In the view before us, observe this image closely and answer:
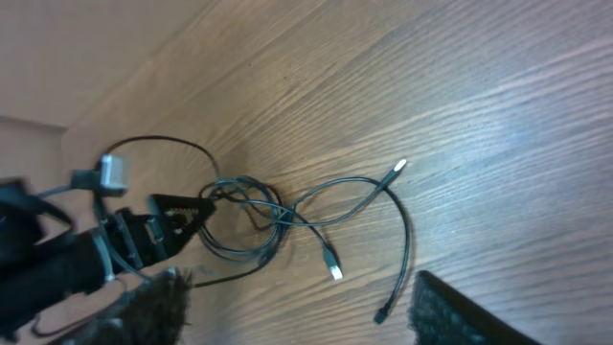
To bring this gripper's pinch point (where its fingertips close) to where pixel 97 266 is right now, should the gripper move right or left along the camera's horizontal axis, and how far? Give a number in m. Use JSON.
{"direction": "left", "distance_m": 0.202}

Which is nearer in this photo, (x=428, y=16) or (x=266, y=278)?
(x=428, y=16)

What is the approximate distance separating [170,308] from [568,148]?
0.366m

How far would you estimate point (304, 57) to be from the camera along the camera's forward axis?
1.553 feet

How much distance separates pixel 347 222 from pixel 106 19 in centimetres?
59.5

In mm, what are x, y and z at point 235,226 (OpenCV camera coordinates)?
(-116, 94, 526)

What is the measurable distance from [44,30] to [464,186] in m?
0.769

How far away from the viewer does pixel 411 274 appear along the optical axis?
36.7cm

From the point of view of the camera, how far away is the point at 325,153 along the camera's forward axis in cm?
44.1

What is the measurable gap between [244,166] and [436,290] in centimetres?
46.5

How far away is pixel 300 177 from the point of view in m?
0.462

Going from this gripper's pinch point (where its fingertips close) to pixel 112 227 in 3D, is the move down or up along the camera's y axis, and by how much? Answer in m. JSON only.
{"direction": "down", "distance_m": 0.024}

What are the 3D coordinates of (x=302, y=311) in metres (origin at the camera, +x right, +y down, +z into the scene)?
(-0.002, 0.202, 0.444)

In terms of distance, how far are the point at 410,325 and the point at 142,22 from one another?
2.316 ft

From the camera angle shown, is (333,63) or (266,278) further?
(266,278)

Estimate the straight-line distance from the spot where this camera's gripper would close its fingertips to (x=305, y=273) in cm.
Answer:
36.8

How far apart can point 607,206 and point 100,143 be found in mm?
976

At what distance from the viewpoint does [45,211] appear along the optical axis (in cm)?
29.2

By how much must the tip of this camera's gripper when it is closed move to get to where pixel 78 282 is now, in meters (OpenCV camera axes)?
(-0.214, 0.071, 0.197)

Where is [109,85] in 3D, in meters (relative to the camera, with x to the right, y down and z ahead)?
(-0.492, -0.215, 0.781)

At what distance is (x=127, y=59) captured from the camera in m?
0.710

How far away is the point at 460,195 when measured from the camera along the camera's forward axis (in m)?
0.345

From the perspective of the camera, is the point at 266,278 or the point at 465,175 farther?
the point at 266,278

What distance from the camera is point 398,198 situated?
0.381 meters

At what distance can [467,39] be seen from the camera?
352 mm

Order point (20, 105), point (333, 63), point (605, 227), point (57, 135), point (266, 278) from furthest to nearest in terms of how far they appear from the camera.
point (57, 135) > point (20, 105) > point (266, 278) > point (333, 63) > point (605, 227)

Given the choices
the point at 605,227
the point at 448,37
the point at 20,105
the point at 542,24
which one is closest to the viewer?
the point at 605,227
